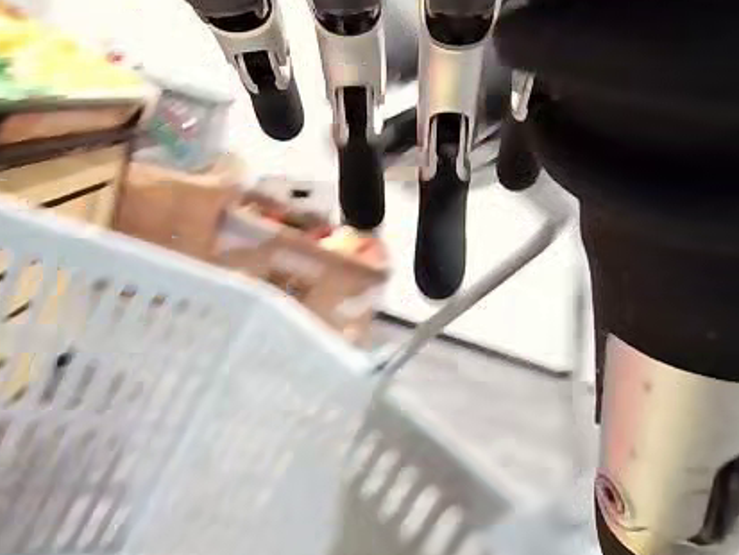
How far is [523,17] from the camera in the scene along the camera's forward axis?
6.2 cm

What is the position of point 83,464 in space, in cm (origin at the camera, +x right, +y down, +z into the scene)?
(-15.6, 10.2, 31.0)

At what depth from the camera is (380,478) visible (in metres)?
0.24

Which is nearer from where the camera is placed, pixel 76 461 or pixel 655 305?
pixel 655 305

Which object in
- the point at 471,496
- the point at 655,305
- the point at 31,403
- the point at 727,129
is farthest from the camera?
the point at 31,403

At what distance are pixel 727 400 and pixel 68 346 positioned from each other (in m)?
0.29

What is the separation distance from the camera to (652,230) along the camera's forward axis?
0.212 ft

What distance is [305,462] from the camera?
0.27 metres

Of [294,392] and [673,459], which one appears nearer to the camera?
[673,459]

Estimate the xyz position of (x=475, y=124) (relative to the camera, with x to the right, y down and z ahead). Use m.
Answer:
(0.031, -0.045, 0.157)

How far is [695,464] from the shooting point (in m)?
0.09

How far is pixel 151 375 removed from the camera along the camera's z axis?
1.029 feet

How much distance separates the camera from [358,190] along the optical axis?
0.18 meters

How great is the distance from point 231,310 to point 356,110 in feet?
0.62

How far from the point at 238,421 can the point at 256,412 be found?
0.59 inches

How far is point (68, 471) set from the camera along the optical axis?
30.8 centimetres

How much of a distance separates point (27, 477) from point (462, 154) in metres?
0.28

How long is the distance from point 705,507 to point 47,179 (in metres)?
0.87

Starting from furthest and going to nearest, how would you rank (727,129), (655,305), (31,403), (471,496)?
(31,403)
(471,496)
(655,305)
(727,129)

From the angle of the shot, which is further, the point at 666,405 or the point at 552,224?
the point at 552,224

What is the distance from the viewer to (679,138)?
57 millimetres

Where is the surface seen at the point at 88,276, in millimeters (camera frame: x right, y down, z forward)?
(-137, 0, 280)

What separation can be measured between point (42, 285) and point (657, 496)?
27.4 cm
